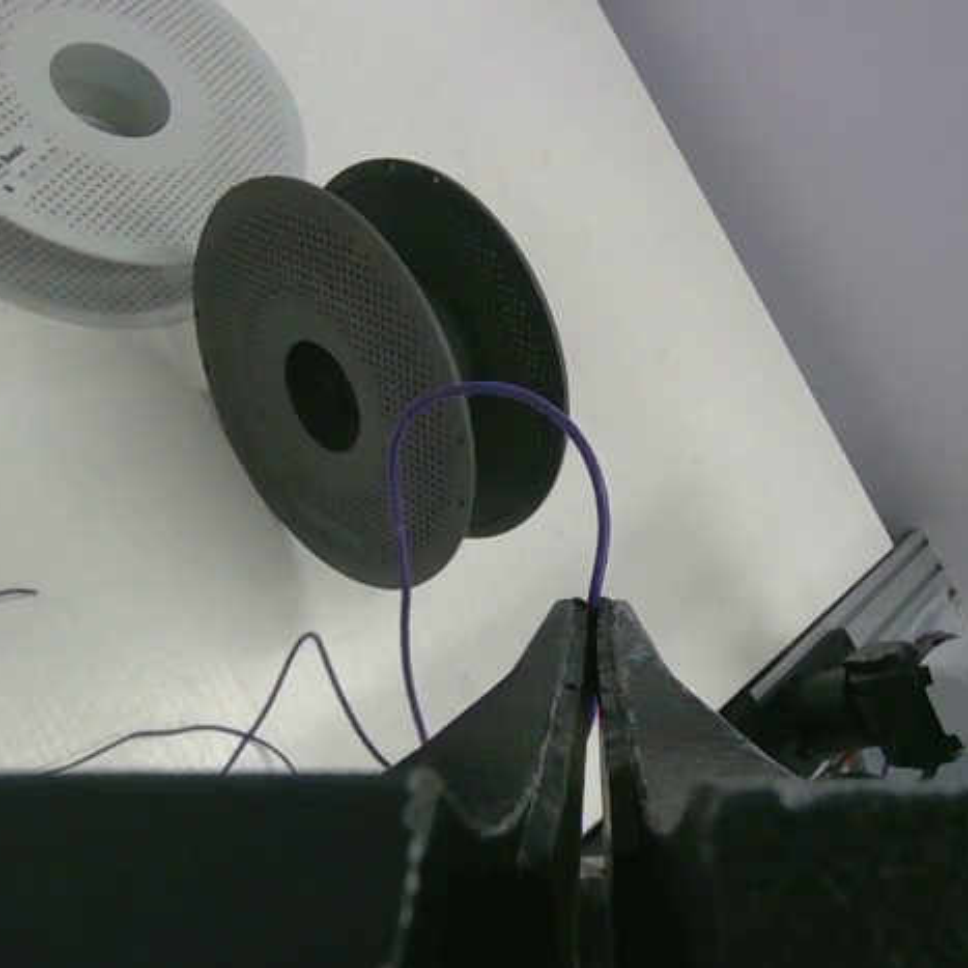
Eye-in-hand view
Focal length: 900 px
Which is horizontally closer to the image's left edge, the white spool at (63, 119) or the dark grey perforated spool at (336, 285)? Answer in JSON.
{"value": "the white spool"}
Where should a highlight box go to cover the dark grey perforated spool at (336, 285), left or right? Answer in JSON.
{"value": "left"}
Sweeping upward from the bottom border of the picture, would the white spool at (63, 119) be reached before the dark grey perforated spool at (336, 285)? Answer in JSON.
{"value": "no"}
